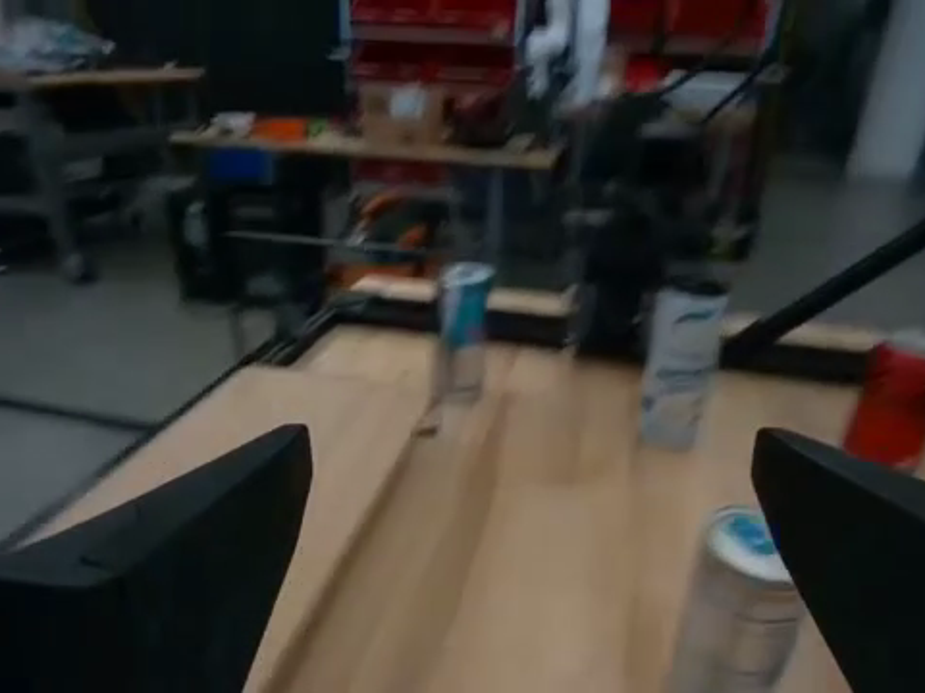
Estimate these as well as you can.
**Which way across the photo must the red can at (914, 362) be dragged so that it reaches the white can at (687, 318)? Answer right or left.**
Left

**Is the white can at (687, 318) thinner than 9.5 cm in width? Write 1 for yes and 0 for no.**
1

